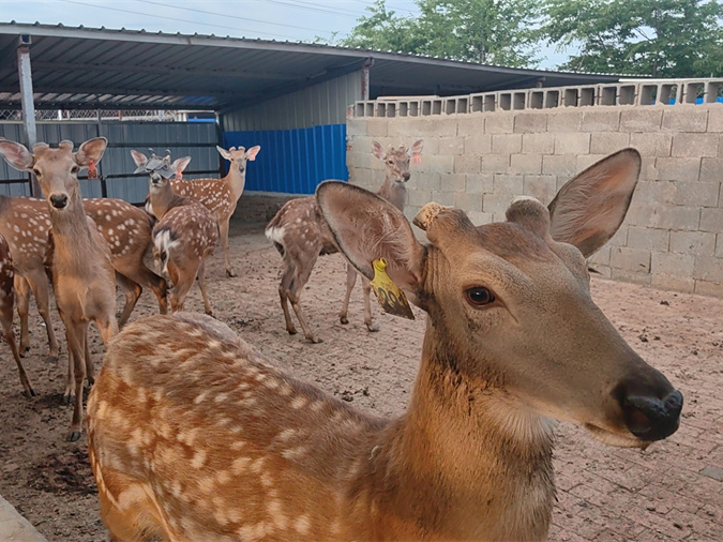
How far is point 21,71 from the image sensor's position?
8736mm

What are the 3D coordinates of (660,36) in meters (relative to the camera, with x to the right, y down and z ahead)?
(10.65, -8.35, 22.73)

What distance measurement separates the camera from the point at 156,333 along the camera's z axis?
246 cm

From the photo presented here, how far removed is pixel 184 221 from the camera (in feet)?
21.5

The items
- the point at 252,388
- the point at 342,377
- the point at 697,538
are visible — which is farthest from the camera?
the point at 342,377

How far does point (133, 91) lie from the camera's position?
13910 mm

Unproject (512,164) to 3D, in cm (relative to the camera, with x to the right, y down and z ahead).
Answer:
(220, -156, 927)

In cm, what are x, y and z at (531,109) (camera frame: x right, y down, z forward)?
(239, -226, 892)

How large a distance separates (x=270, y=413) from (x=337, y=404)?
24 centimetres

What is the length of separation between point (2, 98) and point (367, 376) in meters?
12.1

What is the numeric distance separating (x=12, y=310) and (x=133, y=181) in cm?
1065

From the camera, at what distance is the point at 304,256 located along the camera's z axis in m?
6.67

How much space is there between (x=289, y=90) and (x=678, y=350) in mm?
11205

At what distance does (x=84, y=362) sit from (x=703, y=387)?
15.1 ft

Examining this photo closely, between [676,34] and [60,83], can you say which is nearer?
[60,83]

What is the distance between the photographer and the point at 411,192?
11.2 m

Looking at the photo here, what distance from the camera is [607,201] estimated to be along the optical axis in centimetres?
188

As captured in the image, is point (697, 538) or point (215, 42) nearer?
point (697, 538)

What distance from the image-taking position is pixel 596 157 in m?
8.16

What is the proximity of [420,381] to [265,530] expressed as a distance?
619mm

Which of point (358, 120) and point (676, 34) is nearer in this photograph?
point (358, 120)

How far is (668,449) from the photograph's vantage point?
3895mm

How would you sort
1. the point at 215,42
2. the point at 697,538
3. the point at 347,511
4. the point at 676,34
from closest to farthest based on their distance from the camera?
the point at 347,511 < the point at 697,538 < the point at 215,42 < the point at 676,34
